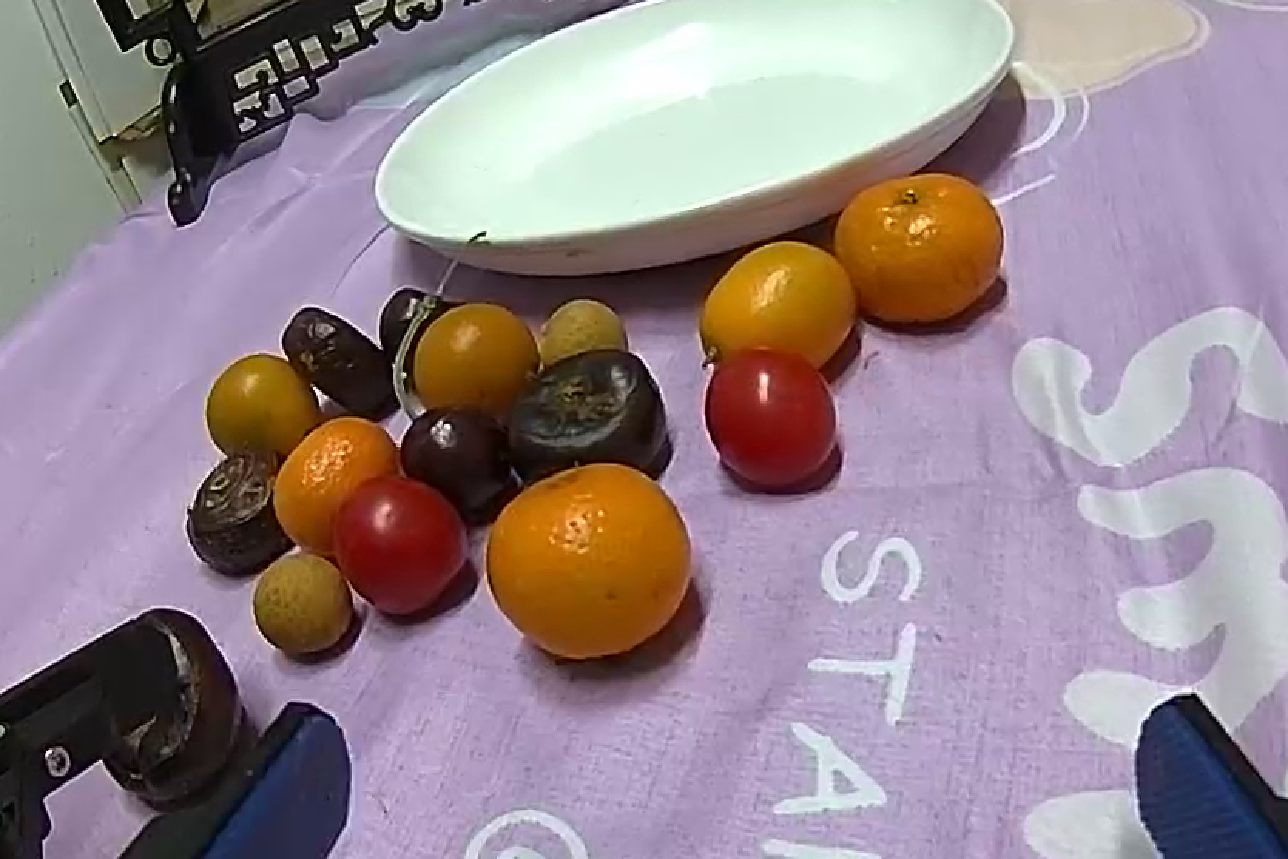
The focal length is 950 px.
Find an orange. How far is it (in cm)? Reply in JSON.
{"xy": [591, 548], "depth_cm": 17.6}
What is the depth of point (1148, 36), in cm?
36.6
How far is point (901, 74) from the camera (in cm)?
37.4
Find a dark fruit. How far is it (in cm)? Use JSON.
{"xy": [583, 409], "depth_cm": 22.8}
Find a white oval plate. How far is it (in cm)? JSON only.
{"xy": [660, 130], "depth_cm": 39.2}
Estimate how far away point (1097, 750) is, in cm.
15.0
